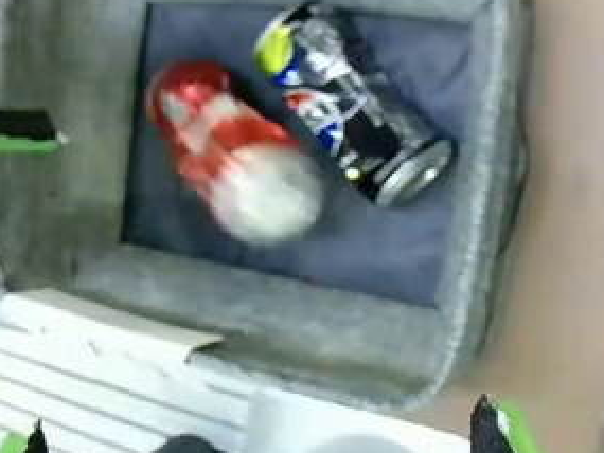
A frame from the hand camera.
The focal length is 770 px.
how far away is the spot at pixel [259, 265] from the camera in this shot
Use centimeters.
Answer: About 47.5 centimeters.
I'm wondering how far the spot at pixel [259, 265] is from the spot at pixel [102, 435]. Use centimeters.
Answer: About 34.4 centimeters.
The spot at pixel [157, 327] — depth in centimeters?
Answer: About 41.7 centimeters.
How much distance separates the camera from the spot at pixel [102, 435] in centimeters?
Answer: About 71.7 centimeters.
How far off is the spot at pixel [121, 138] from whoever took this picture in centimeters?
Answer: About 49.4 centimeters.
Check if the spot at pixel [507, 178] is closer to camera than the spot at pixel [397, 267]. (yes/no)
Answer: Yes.
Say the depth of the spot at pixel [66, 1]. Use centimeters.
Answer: About 45.8 centimeters.
